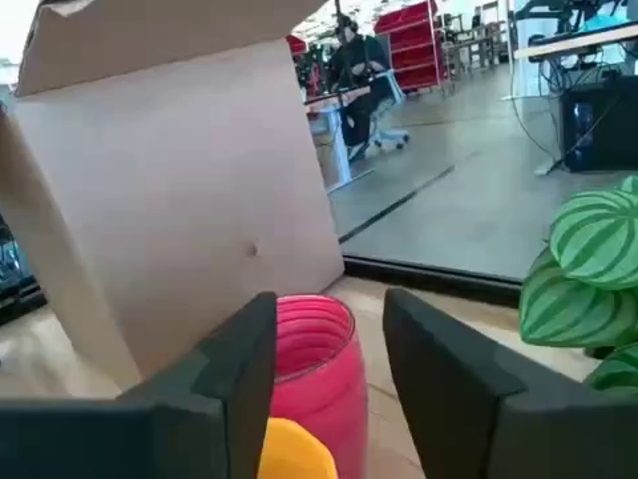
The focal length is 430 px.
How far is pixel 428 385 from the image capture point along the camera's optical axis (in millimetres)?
80

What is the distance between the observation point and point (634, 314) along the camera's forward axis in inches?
7.91

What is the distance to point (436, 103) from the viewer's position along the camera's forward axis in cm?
456.6

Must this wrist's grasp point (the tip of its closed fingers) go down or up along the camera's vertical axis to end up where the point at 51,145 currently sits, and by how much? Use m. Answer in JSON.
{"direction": "up", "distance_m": 0.086}

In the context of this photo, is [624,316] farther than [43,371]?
No

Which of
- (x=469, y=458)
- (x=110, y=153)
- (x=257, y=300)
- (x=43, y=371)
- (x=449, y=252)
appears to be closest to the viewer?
(x=469, y=458)

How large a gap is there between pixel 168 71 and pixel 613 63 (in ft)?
8.99

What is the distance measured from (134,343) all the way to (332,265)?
25.5cm

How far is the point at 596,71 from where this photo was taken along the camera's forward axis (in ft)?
7.97

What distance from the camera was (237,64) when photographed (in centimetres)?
40.2

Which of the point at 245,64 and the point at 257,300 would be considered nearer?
the point at 257,300

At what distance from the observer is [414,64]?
3.95m

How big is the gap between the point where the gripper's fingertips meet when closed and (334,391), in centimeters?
13.2

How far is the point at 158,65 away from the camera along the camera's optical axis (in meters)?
0.35

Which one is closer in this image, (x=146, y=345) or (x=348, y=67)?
(x=146, y=345)

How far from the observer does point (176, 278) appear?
14.78 inches

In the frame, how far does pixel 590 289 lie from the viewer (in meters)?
0.21

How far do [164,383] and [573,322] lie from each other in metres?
0.20

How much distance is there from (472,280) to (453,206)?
7.180 ft

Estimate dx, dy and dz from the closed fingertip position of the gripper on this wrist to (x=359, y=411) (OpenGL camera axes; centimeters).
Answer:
(1.8, -7.8, -13.5)

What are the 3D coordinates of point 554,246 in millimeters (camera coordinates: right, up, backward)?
(113, -4, -213)

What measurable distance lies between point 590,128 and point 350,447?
2.81 m

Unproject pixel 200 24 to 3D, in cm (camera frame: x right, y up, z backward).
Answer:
(-8.8, 15.9, -31.4)

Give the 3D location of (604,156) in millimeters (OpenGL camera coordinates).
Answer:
(1612, 471, -2513)

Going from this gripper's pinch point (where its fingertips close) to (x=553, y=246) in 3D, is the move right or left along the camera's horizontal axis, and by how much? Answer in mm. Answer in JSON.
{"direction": "right", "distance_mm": 109}

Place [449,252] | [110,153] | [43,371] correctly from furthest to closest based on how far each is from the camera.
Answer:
[449,252], [43,371], [110,153]

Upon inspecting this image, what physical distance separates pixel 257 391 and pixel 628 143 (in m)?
2.94
